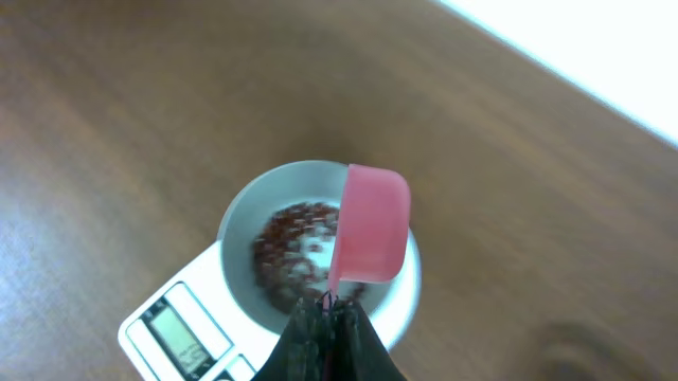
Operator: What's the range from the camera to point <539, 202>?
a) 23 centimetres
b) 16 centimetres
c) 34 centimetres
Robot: c
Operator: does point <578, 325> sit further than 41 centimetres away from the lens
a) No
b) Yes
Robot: a
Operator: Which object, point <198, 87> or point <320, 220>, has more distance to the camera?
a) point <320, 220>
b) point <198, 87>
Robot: b
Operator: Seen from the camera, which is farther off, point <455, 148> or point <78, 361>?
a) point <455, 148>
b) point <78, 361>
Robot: a
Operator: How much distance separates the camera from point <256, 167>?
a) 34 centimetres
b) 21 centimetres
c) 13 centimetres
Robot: a
